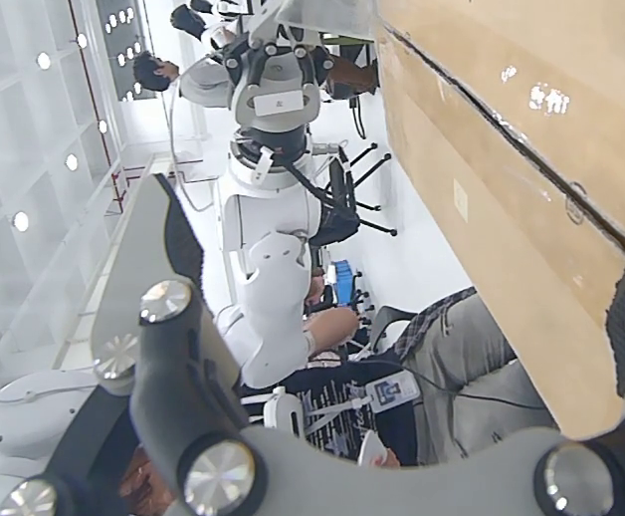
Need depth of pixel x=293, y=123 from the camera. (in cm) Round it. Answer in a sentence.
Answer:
Pixel x=293, y=123 sits 40 centimetres from the camera.
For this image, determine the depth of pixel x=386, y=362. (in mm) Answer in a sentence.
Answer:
Measured from the camera, pixel x=386, y=362 is 1127 millimetres away.
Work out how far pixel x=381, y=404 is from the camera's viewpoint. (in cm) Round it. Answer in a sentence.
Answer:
Pixel x=381, y=404 lies at roughly 105 centimetres from the camera.
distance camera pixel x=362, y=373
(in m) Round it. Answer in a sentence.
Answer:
Pixel x=362, y=373 lies at roughly 1.08 metres from the camera.
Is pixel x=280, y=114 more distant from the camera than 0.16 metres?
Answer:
yes
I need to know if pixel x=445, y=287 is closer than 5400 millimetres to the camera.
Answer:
yes
